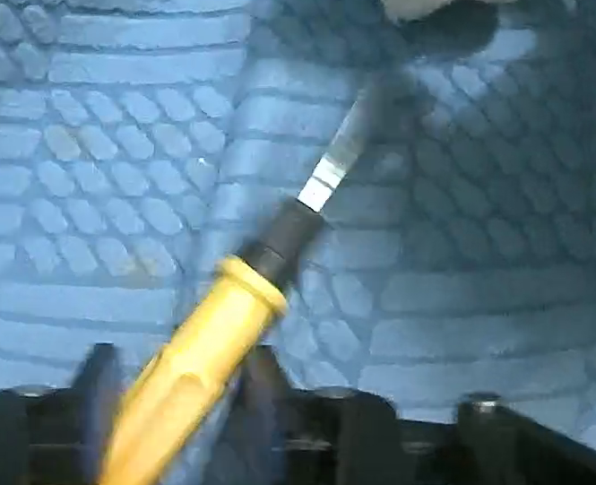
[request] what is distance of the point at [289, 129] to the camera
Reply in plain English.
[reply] From where the picture was taken, the point at [289, 129] is about 0.192 m away.
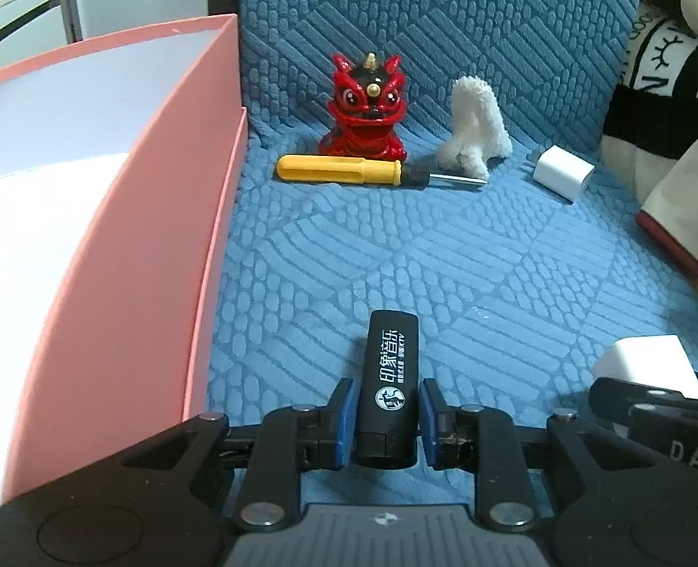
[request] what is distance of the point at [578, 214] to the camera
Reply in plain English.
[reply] From where the picture was taken, the point at [578, 214] is about 0.310 m away.
